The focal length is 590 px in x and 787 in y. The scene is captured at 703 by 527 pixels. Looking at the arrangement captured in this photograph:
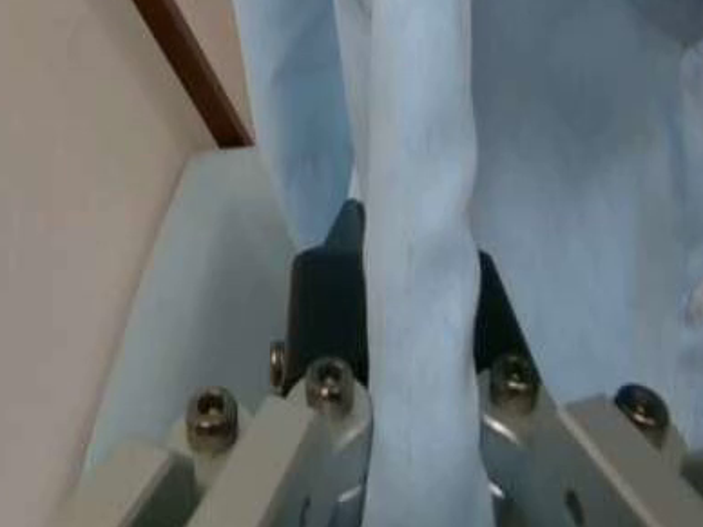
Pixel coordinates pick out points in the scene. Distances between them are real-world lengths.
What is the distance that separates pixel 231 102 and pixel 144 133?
16.9 cm

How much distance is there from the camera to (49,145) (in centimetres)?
61.8

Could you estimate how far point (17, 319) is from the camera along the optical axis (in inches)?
21.49

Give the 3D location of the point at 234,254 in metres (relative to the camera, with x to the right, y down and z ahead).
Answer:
(-0.156, -0.009, 0.775)

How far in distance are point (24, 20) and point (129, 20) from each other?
17.6 cm

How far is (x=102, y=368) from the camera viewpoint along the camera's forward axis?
628 mm

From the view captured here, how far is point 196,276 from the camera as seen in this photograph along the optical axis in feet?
2.376

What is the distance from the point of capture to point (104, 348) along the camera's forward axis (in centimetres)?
63.6

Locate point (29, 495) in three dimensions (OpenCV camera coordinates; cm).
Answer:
(-29.3, 15.8, 52.1)

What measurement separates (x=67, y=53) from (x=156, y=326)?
264mm

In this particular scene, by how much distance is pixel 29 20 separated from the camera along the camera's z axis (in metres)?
0.627

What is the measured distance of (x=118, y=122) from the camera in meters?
0.725

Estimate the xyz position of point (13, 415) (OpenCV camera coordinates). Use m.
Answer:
(-0.311, 0.105, 0.523)

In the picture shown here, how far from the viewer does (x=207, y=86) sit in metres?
0.837

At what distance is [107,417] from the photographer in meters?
0.608
